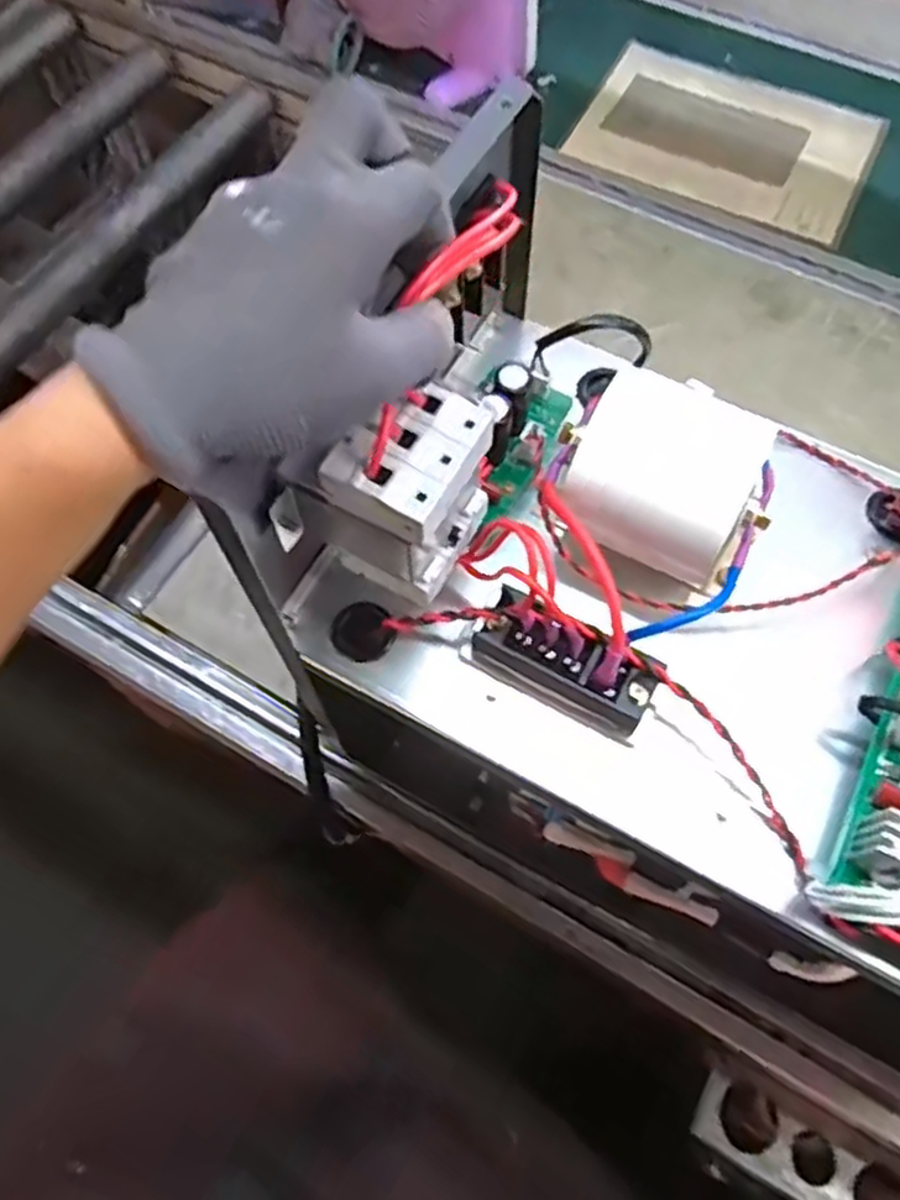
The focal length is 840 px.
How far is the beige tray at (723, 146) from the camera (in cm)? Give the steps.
Opposite edges: (595, 95), (864, 184)
Real size ≈ 30.9 cm
Apparent size = √((864 − 595)² + (184 − 95)²) = 283 px
Distance from the camera = focal length × real size ÷ apparent size = 840 × 30.9 ÷ 283 = 91.7 cm
